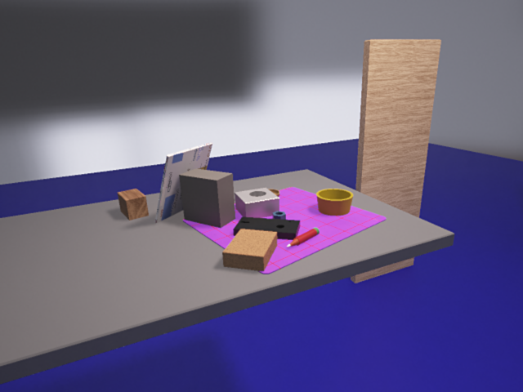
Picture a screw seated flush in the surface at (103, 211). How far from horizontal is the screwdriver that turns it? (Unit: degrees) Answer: 90
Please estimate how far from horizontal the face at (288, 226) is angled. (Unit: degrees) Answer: 0
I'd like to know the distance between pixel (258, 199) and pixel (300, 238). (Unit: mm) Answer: 159
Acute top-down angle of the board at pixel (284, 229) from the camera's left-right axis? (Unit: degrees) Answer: 13
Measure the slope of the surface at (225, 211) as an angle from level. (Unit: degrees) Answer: 90
